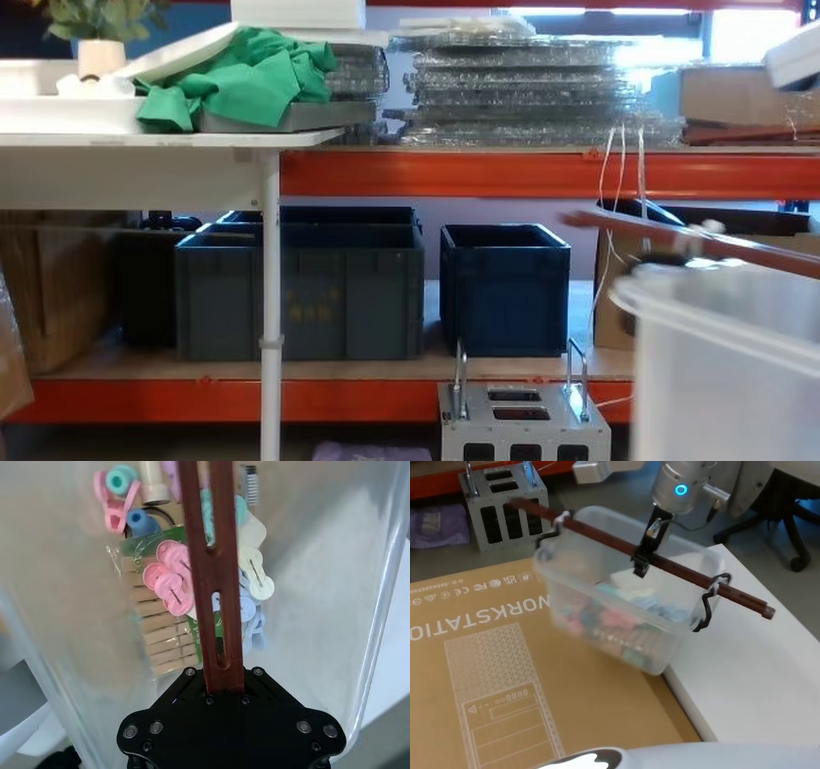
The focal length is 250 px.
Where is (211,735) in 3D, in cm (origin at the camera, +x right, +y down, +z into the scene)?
(0.3, 5.1, 10.6)

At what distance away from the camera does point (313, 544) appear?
0.34 meters

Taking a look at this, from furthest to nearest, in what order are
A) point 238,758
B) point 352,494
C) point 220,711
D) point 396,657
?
point 396,657 > point 352,494 > point 220,711 > point 238,758

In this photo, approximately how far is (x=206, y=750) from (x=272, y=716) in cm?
3.4

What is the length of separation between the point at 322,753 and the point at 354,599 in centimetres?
32.3

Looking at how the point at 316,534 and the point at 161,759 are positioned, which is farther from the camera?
the point at 316,534

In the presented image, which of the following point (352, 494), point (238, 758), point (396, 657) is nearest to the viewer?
point (238, 758)

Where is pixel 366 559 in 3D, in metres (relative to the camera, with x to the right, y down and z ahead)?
(0.222, -0.077, 0.339)

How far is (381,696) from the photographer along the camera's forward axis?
440 mm

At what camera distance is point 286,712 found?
0.12 metres

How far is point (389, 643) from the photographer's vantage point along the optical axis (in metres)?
0.39

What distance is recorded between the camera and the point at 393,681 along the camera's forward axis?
0.43 meters

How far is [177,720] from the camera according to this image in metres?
0.11

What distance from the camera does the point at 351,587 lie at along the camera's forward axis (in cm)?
35.5

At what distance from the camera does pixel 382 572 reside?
342 mm

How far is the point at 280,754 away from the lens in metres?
0.10

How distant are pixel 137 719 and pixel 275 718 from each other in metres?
0.06

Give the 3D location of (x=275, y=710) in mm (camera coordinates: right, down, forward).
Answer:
(33, 44, 116)

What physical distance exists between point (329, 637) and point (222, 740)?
1.079ft

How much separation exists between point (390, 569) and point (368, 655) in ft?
0.46

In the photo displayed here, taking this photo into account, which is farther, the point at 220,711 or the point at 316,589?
the point at 316,589

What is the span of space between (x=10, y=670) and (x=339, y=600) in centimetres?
52.7
